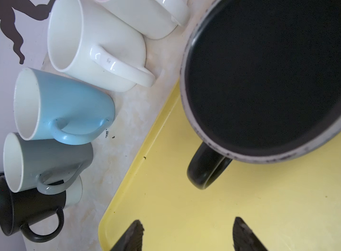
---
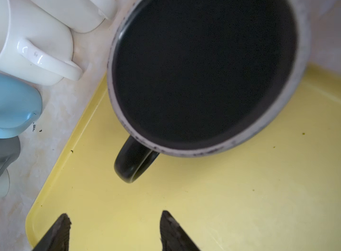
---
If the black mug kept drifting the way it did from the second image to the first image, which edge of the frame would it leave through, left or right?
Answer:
right
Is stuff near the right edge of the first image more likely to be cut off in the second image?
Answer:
no
